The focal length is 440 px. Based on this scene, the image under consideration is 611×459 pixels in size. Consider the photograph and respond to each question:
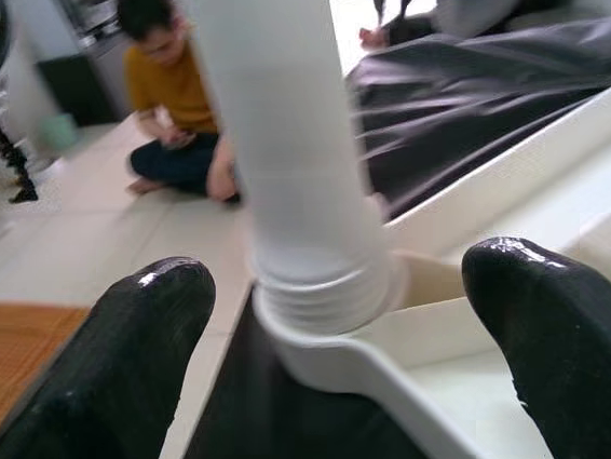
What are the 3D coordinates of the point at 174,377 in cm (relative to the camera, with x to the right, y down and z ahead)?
(-2.5, 2.8, 8.3)

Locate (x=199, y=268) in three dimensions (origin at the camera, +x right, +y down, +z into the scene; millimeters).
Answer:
(-24, 9, 99)

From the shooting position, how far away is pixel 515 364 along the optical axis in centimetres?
8.4

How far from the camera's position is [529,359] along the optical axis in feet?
0.260

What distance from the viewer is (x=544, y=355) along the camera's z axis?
0.075 meters

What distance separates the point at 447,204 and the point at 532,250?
170 mm

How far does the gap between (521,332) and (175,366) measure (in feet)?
0.217

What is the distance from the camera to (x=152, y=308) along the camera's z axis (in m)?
0.077

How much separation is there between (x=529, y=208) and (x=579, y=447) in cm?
23.0

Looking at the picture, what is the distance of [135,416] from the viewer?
6.8 centimetres

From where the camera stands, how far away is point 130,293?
7.6 cm

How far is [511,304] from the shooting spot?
0.087 meters

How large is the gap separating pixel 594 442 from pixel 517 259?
33 millimetres

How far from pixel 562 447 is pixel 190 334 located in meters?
0.071

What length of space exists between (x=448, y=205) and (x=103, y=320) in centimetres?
21.5

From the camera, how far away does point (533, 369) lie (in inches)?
3.06

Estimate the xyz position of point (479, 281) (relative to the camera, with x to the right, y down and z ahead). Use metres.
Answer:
(0.038, 0.011, 0.096)

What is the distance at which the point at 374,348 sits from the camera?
17.5 cm
